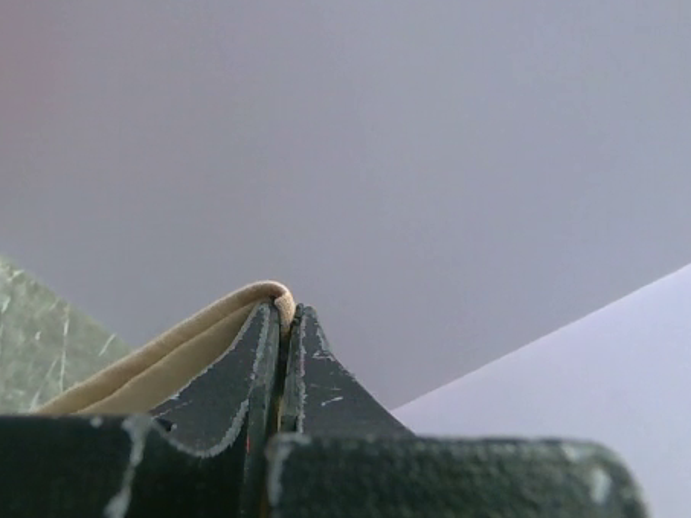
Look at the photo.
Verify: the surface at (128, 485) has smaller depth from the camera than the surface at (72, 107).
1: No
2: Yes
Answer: 2
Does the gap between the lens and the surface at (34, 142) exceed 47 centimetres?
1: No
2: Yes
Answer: 2
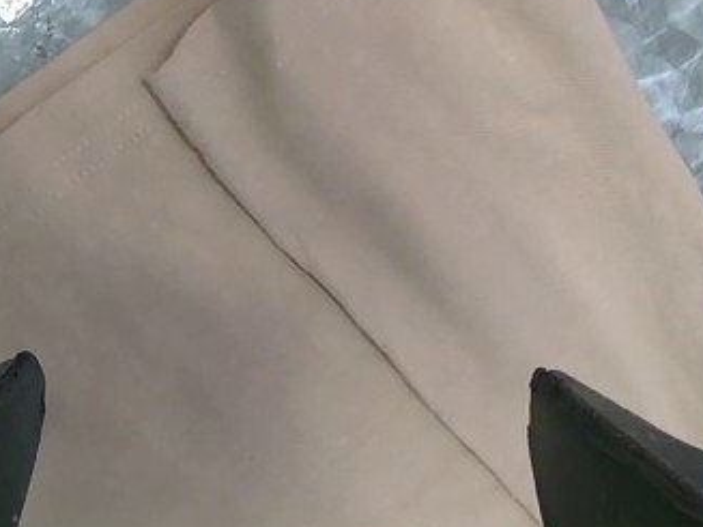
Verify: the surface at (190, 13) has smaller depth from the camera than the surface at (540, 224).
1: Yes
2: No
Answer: 1
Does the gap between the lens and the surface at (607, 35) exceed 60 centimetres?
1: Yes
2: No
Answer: 2
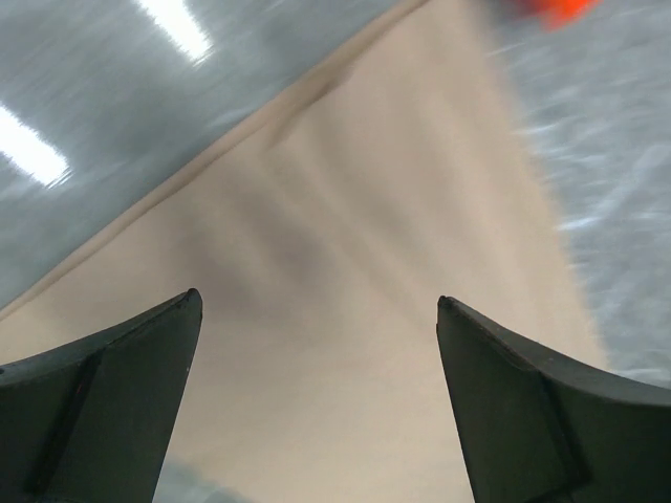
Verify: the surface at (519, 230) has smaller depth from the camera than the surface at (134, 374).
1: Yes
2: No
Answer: 2
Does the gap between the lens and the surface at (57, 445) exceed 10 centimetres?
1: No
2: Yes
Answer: 1
